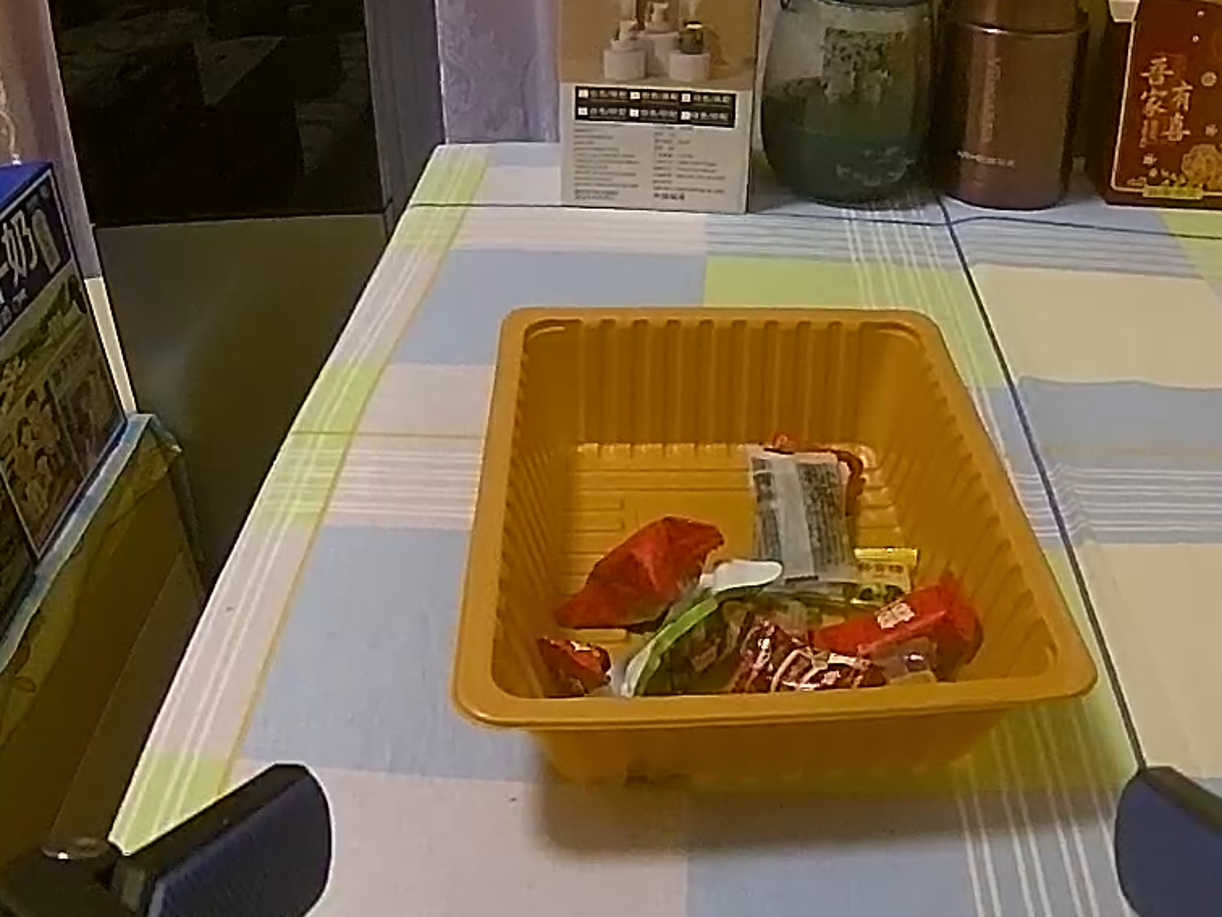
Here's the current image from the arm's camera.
> Looking at the picture, what's the actual width of the orange tray in centimeters? No need to be exact. Digits only.
21
> Which object has the greater depth, the white box at x=653, y=112 or the red snack packet at x=661, y=558?
white box
